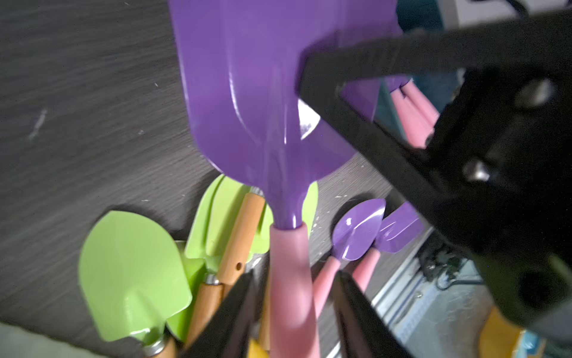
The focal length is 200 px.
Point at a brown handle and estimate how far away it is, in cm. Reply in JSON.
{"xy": [231, 269], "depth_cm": 17.3}
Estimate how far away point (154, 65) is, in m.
0.176
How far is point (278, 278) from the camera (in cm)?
9.7
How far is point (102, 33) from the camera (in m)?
0.159
